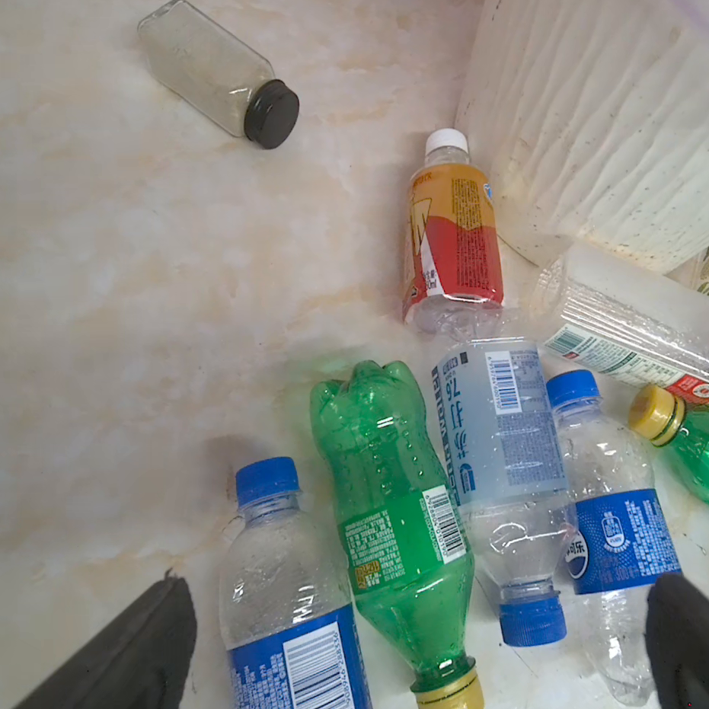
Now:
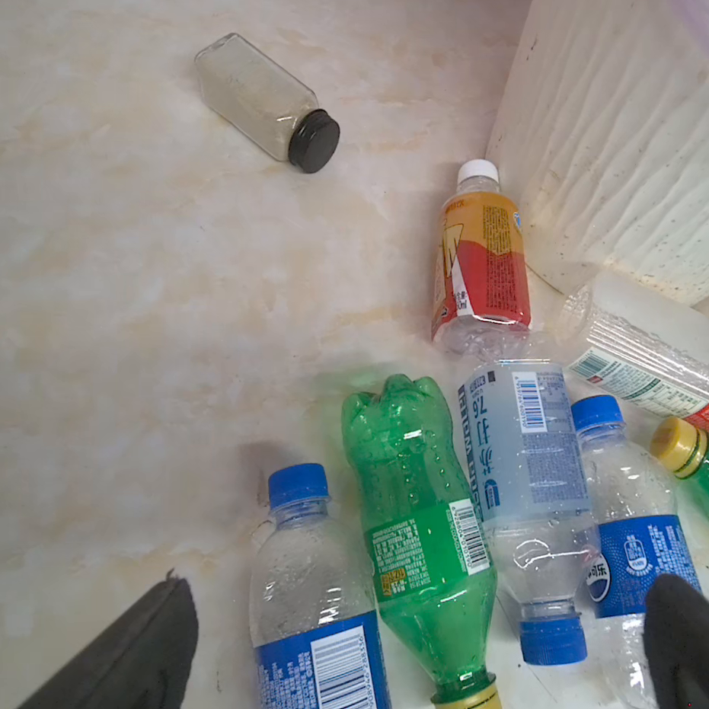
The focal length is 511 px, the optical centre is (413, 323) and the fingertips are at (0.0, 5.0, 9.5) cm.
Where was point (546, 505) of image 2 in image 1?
[522, 487]
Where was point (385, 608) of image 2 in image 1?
[361, 600]
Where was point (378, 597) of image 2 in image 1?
[353, 590]
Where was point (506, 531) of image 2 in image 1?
[482, 514]
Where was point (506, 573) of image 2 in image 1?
[483, 556]
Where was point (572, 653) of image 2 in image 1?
[552, 632]
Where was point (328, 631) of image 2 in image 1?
[301, 631]
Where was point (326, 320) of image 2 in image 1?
[292, 305]
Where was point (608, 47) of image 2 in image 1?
[575, 5]
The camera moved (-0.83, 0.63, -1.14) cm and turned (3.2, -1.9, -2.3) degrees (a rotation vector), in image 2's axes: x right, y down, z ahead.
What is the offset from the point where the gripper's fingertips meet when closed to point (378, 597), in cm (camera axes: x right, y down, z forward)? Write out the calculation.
Match in image 1: (353, 590)
Lens distortion: small
With the camera's turn undone = (353, 590) rotated by (-3.2, 1.9, 2.3) degrees = (357, 624)
Disparity in y = 624 - 597 = 27 px
Pixels from centre = 624 - 323 = 301 px
Depth = (focal length · move down - pixels from centre · move ahead) / disparity = (511 · 0.63 - 301 · (-1.14)) / 27 = (321.93 - (-343.14)) / 27 = 665.07 / 27 = 24.6 cm
Right of the camera ≈ -1.7 cm
Down from the camera ≈ 12.4 cm
From the fingertips = (right, down, depth) - fingertips = (-1.7, 12.4, 24.6) - (0.0, 5.0, 9.5) = (-1.7, 7.4, 15.1) cm
Between the fingers? no
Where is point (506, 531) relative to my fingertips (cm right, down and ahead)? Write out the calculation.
Match in image 1: (482, 514)
Lens distortion: small, but non-square pixels can throw off triangulation
Depth ≈ 25.7 cm
Right of the camera ≈ 4.7 cm
Down from the camera ≈ 9.8 cm
From the fingertips = (right, down, depth) - fingertips = (4.7, 9.8, 25.7) - (0.0, 5.0, 9.5) = (4.7, 4.8, 16.2) cm
Between the fingers? no
